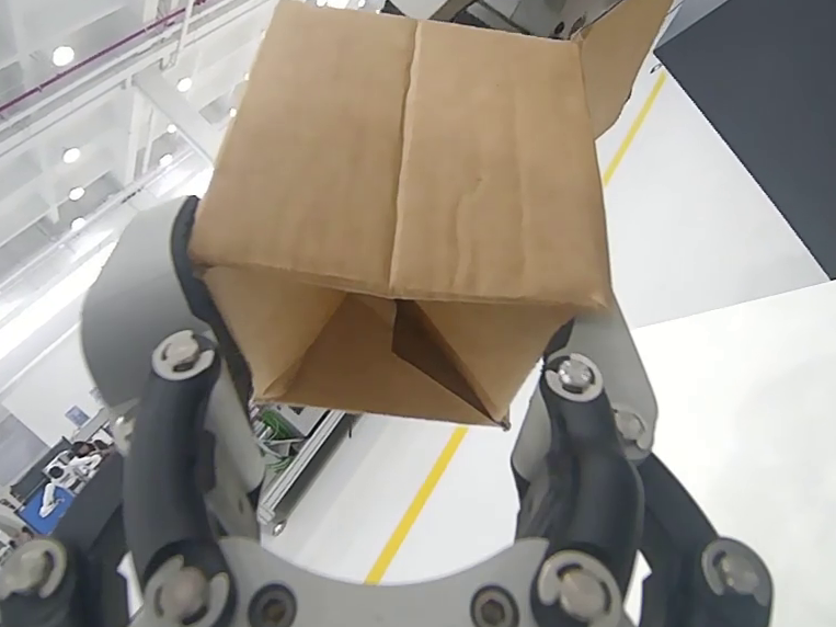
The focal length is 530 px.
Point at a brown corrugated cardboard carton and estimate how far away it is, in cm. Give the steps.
Location: (400, 231)
Endpoints: (234, 122), (601, 210)
Apparent size = sqrt((601 - 234)^2 + (210 - 122)^2) = 377 px
True size: about 8.3 cm
Distance = focal length * true size / apparent size = 530 * 8.3 / 377 = 11.7 cm
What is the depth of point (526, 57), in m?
0.136
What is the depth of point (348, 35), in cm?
13.4
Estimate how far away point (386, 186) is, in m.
0.112
